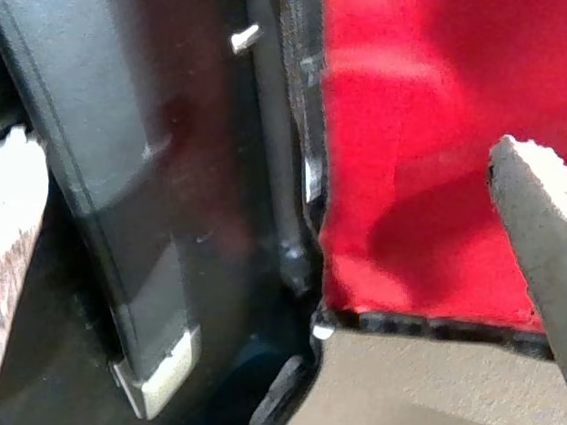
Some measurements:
Query: What's the camera's distance to point (295,280) in cm?
Result: about 28.8 centimeters
Query: What's the depth to point (376,102) in cm?
Result: about 25.8 centimeters
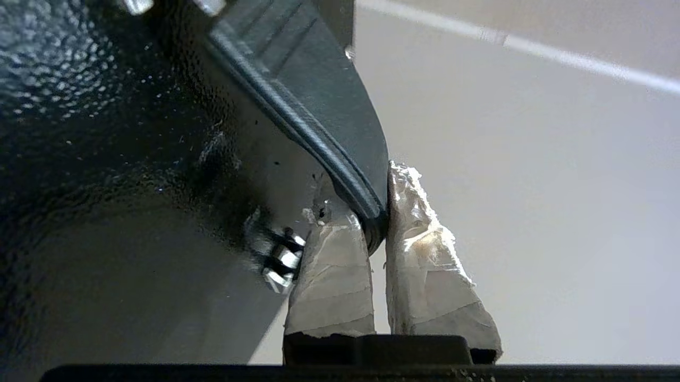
Query: What's the camera's distance to point (379,31) in cm?
Result: about 47.2 centimeters
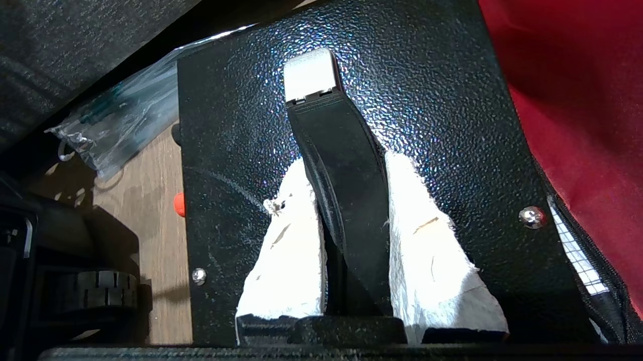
Query: What's the camera's distance to the black handle at pixel (342,150) in cm?
Result: about 11.7 centimeters
